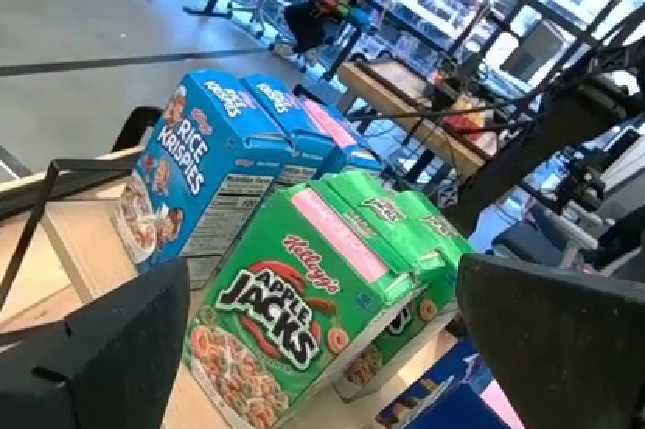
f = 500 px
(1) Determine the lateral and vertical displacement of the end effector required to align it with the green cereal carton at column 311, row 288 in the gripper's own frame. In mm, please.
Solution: Shift 6 mm to the right and 69 mm down.
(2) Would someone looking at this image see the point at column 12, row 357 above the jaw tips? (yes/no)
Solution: No.
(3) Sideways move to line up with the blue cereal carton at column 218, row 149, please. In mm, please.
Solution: Probably 43 mm to the left.
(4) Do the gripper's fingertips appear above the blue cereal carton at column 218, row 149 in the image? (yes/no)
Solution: No.
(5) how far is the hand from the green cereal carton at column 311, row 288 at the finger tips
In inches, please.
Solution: The green cereal carton at column 311, row 288 is 5 in away.
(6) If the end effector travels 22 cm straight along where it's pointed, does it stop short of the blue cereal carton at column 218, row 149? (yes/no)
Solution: No.
